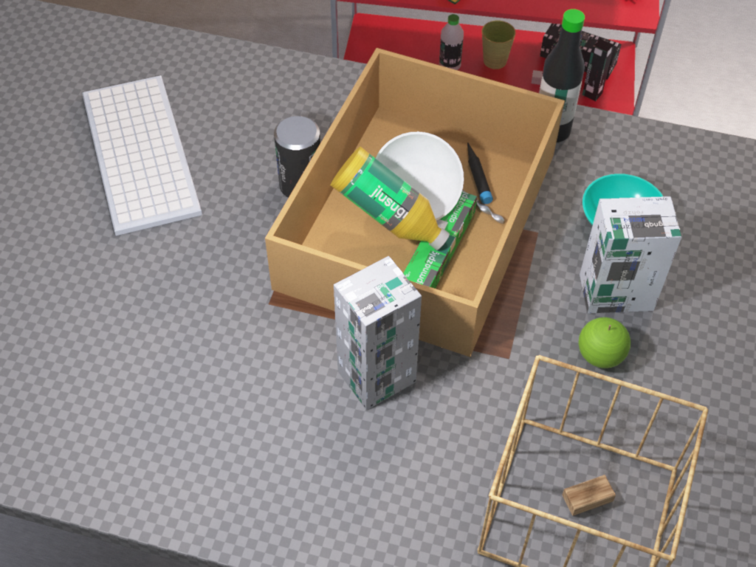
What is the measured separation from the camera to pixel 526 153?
1699 mm

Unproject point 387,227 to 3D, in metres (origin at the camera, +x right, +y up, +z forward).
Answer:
(0.013, 0.079, 1.509)

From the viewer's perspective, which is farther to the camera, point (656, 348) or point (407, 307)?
point (656, 348)

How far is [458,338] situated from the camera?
4.790 feet

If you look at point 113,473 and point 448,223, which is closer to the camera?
point 113,473

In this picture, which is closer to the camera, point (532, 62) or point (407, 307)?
point (407, 307)

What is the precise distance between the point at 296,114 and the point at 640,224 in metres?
0.617

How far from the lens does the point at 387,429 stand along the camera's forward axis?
4.661 feet

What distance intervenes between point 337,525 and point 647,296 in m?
0.531

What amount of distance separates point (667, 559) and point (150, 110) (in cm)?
105.3

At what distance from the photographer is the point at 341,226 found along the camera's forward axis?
1.613 metres

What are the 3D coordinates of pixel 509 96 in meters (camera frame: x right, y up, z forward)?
(0.197, 0.281, 1.629)

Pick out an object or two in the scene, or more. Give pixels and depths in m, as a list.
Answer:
- block [588, 495]: 1.346 m
- box [377, 331]: 1.297 m

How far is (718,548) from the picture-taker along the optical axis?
132.8 cm

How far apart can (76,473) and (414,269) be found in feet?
1.729

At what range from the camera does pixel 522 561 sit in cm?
131.7

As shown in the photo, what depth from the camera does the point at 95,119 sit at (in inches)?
67.65

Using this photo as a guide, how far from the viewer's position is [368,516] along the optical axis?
1.350 meters
